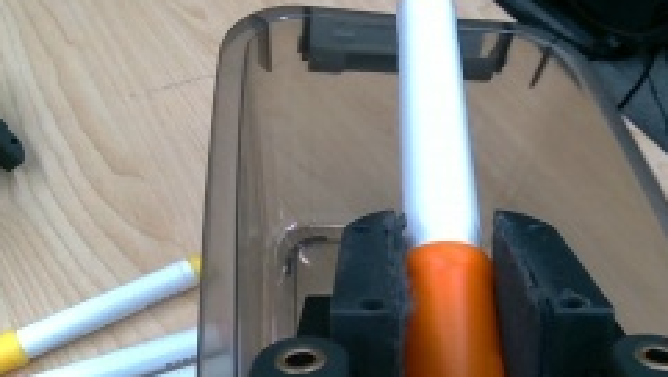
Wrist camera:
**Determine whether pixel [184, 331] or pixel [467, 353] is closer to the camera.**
pixel [467, 353]

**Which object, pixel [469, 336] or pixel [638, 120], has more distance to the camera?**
pixel [638, 120]

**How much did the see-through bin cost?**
I can't tell its price from the photo.

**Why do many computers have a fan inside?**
The fan blows air over hot parts to keep them from overheating.

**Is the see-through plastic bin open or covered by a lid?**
Open at the top

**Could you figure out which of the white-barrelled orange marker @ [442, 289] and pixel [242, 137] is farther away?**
pixel [242, 137]

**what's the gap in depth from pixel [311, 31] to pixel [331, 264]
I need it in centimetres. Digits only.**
6.2

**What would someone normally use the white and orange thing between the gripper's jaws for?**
Writing or drawing

